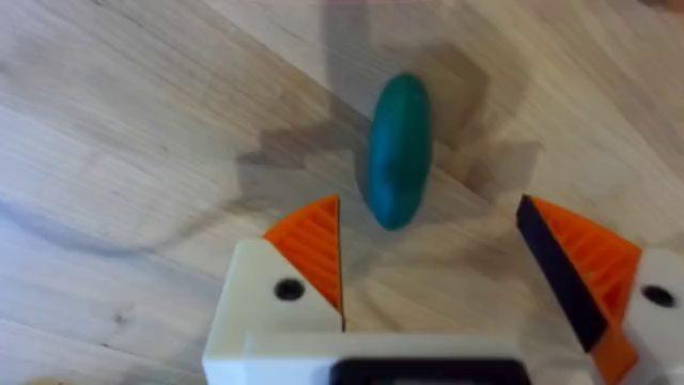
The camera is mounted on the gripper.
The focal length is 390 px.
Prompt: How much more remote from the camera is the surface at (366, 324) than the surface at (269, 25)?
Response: around 11.4 centimeters

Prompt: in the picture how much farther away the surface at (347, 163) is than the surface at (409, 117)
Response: around 3.7 centimeters

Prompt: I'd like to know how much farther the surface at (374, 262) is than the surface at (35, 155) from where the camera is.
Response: around 7.2 centimeters

